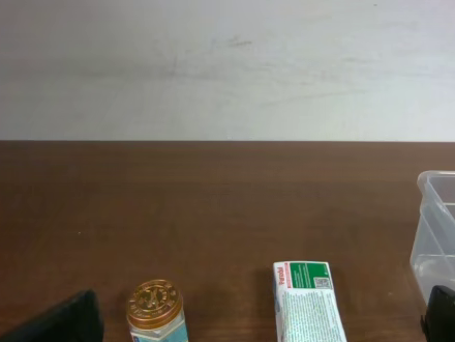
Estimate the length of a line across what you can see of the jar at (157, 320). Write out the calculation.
Physical size ≈ 3.9 cm
Opposite edges: (129, 324), (184, 317)
Apparent size = √((184 - 129)² + (324 - 317)²) = 55 px
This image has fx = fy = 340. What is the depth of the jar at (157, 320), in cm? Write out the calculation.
Depth = focal length × physical size / apparent size = 340 × 3.9 / 55 = 24.1 cm
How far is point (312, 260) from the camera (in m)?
0.357
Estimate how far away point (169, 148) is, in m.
0.604
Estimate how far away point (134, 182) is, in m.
0.496
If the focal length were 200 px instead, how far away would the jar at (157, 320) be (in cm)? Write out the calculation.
Depth = focal length × physical size / apparent size = 200 × 3.9 / 55 = 14.2 cm
